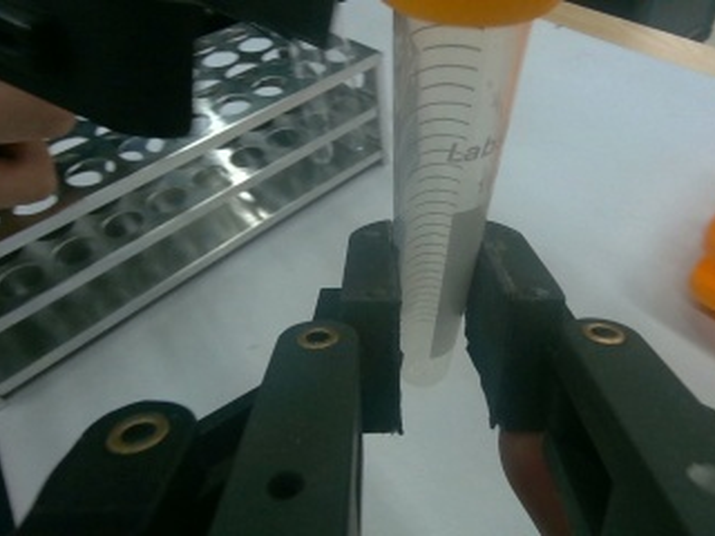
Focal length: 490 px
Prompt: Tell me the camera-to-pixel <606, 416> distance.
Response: Estimated at 2.2 inches.

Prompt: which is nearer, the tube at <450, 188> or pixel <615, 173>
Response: The tube at <450, 188> is the nearer one.

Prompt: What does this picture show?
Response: A dark gripper holds a clear, graduated plastic tube with an orange cap above a white surface, with a metal rack to the left.

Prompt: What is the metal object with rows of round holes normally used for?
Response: It is used to hold test tubes upright.

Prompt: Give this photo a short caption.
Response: Gripper holding a plastic tube

